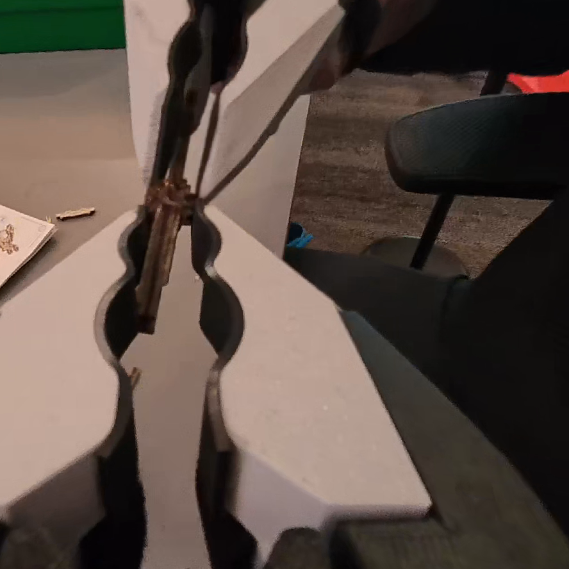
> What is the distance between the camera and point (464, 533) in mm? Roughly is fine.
It's 68 mm away.
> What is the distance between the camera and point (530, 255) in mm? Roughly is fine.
It's 304 mm away.
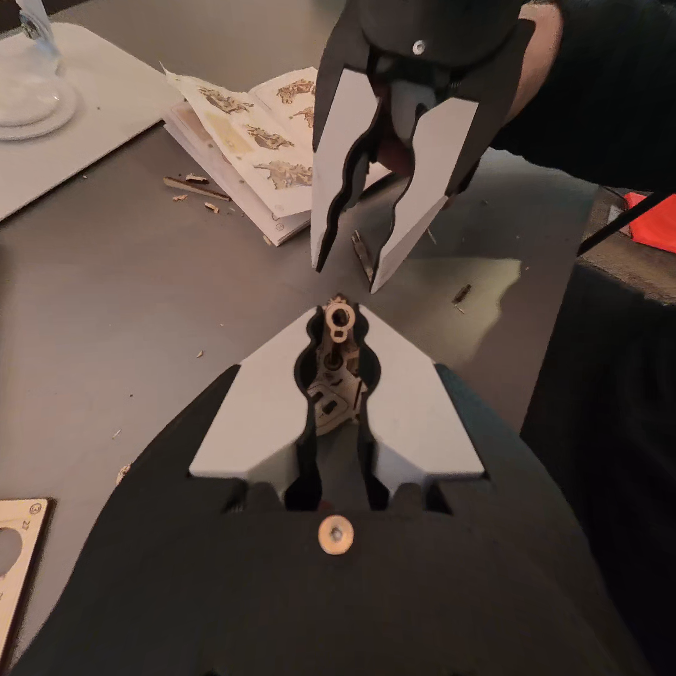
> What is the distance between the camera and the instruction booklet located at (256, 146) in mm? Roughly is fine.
It's 235 mm away.
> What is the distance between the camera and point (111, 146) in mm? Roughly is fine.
It's 236 mm away.
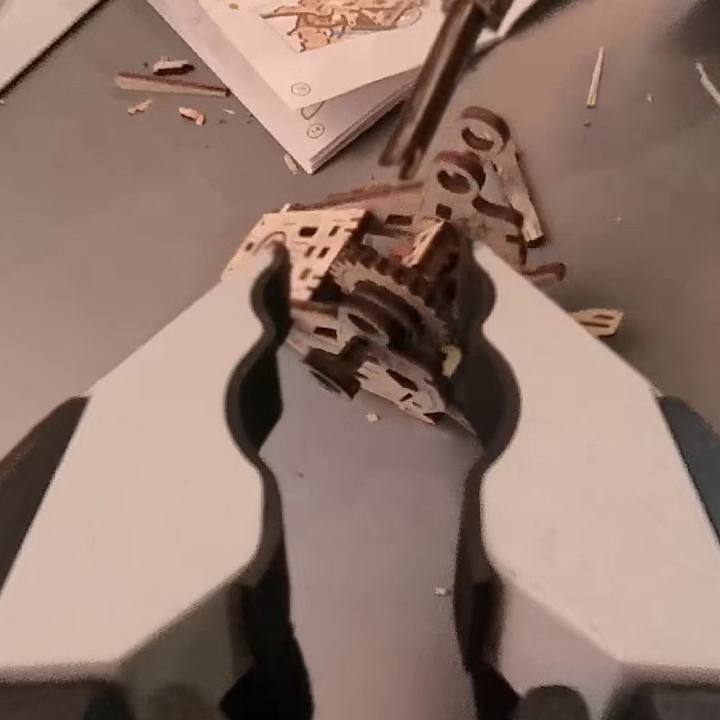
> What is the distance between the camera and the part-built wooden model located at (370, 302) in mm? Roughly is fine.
It's 154 mm away.
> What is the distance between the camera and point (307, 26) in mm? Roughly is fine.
It's 253 mm away.
